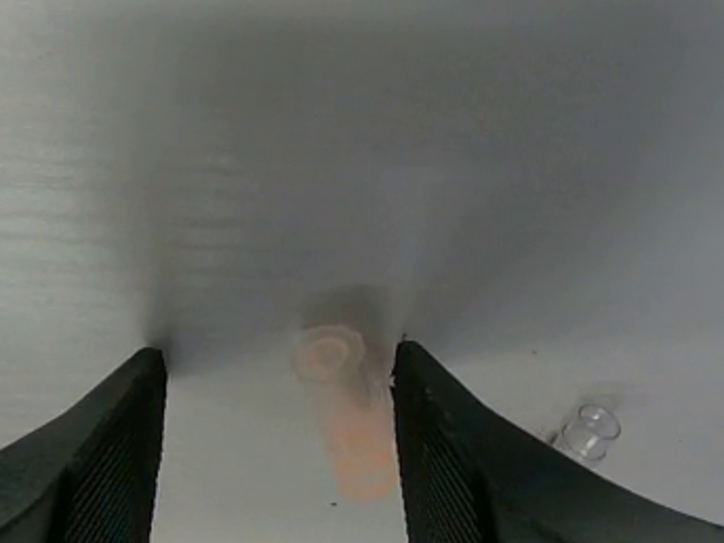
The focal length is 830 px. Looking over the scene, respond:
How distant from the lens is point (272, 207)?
128 mm

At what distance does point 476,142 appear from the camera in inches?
4.88

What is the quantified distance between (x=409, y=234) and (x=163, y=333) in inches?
1.85

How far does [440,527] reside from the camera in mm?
104

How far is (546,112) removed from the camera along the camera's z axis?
122 millimetres

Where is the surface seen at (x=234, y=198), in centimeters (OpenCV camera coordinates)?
(-2.0, -1.1, 12.6)

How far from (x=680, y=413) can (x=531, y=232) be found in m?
0.06

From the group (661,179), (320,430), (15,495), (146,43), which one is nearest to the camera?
(15,495)

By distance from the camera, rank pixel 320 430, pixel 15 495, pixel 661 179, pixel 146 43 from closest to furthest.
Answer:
pixel 15 495 → pixel 146 43 → pixel 661 179 → pixel 320 430

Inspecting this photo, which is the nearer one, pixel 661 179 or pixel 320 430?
pixel 661 179

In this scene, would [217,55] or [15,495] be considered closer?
[15,495]

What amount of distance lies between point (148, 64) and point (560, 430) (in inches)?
4.44

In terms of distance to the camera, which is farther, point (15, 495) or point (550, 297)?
point (550, 297)

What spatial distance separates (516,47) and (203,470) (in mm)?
108

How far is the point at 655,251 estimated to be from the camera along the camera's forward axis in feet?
0.47

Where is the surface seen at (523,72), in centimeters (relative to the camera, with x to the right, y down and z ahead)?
(2.2, -2.8, 11.7)

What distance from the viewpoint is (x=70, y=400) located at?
6.06 inches

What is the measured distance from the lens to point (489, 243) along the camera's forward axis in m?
0.14

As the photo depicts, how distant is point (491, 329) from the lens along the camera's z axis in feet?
0.50

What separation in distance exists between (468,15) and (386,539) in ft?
0.43

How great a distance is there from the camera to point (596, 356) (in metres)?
0.16

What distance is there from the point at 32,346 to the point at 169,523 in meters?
0.06

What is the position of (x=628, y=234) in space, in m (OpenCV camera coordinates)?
(0.043, -0.006, 0.140)
